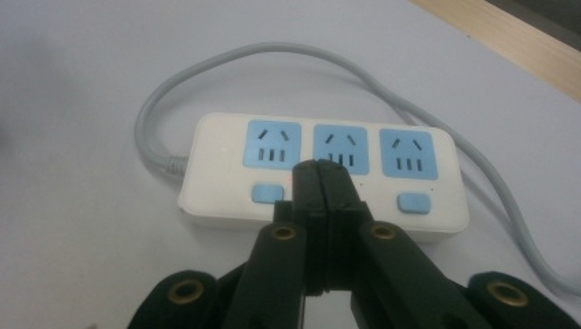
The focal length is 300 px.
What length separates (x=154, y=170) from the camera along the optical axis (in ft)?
0.68

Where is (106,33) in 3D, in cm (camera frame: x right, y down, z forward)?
(-16.5, -11.7, 26.5)

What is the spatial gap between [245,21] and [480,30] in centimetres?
23.5

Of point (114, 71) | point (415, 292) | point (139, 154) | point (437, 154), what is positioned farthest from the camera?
point (114, 71)

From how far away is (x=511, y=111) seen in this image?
24.1 centimetres

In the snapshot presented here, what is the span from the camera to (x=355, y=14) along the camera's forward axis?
286 mm

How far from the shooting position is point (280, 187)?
0.572 feet

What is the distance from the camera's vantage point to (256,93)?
241mm

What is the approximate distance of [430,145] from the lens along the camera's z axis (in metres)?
0.19

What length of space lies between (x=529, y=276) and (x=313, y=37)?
241mm

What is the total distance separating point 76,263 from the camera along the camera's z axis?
18.0 centimetres

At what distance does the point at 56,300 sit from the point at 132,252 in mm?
46

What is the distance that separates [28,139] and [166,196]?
0.384 feet

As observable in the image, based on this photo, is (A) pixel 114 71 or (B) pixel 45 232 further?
(A) pixel 114 71

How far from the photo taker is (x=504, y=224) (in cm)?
19.9

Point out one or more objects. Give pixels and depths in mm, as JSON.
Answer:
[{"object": "white power strip", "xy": [280, 176], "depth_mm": 177}]

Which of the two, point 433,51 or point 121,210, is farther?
point 433,51

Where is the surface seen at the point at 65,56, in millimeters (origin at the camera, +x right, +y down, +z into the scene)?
(-192, -92, 252)
